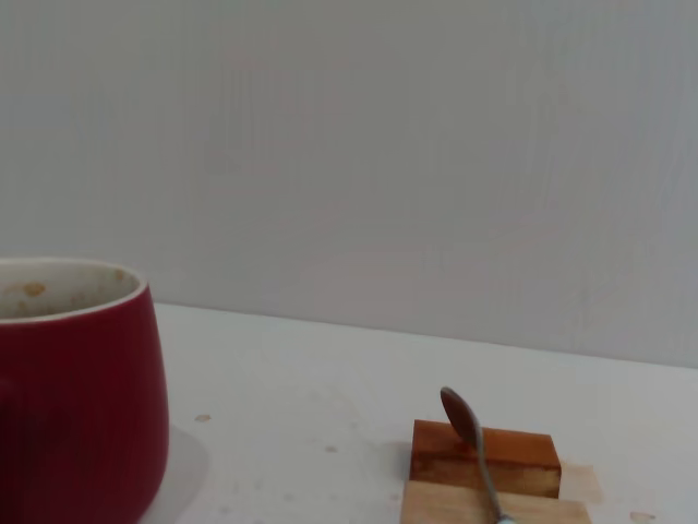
shallower of pixel column 546, row 100 and pixel column 5, row 302: Pixel column 5, row 302
which farther pixel column 401, row 423 vs pixel column 467, row 264: Pixel column 467, row 264
pixel column 466, row 292 depth value: 43.9 cm
pixel column 156, row 91 distance to camera: 43.4 cm
pixel column 627, row 252 range from camera: 41.3 cm
